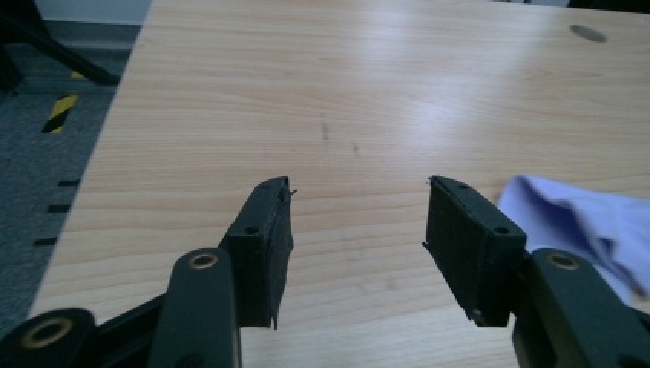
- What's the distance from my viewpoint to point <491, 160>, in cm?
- It's 25.7 cm away.
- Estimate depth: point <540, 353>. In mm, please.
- Approximately 62 mm.
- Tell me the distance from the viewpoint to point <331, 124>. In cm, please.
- 25.7 cm, roughly.
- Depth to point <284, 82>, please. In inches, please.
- The depth is 11.2 in.
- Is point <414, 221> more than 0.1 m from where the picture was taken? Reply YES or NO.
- YES
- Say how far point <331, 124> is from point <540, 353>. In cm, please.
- Approximately 21.2 cm.
